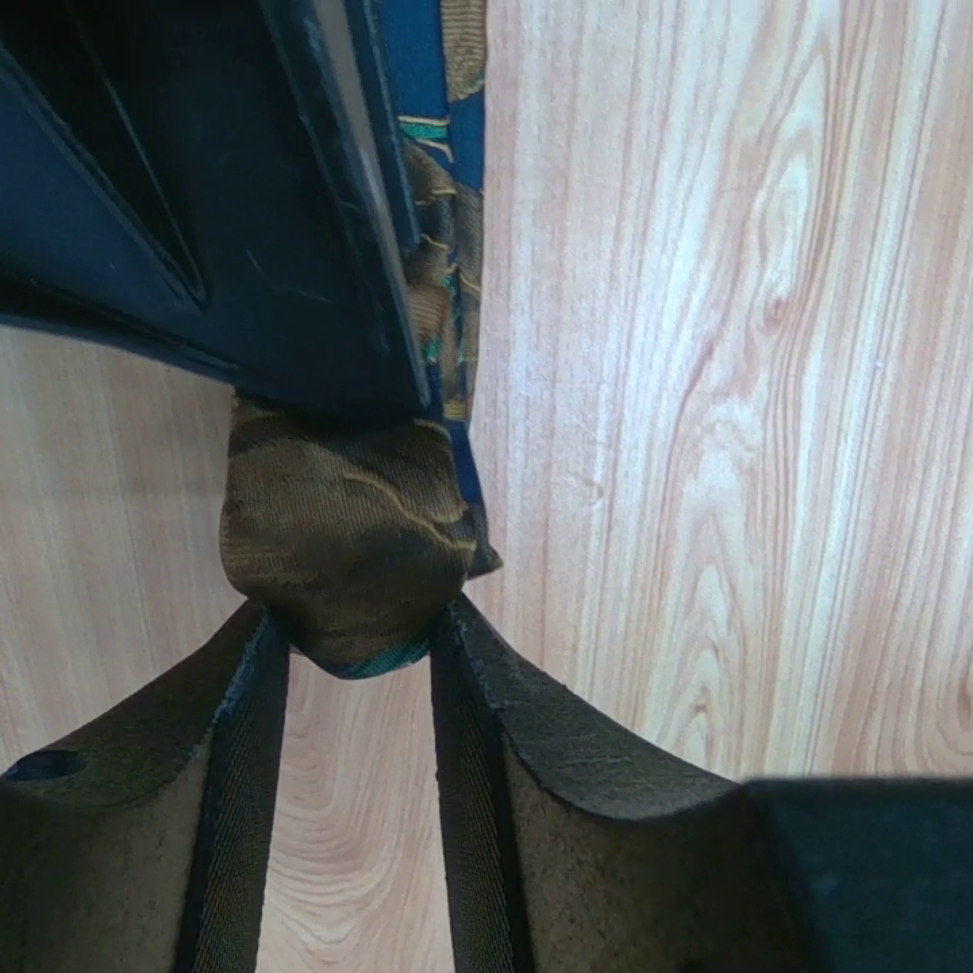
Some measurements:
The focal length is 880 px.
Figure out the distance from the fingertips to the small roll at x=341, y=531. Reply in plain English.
Measured from the fingertips, the small roll at x=341, y=531 is 31 millimetres away.

